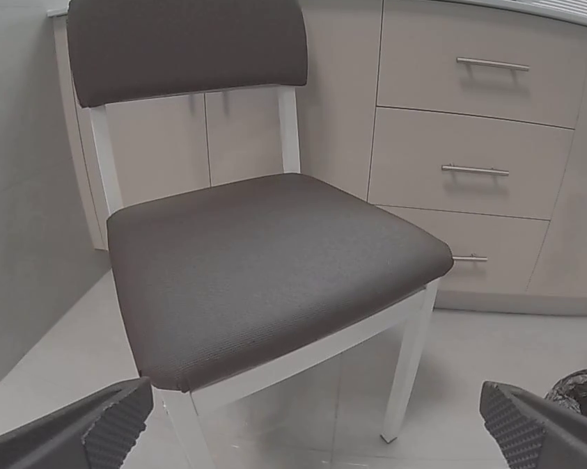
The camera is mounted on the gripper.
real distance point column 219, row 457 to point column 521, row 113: 91.5 cm
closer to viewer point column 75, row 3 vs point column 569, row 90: point column 75, row 3
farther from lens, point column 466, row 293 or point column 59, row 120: point column 466, row 293
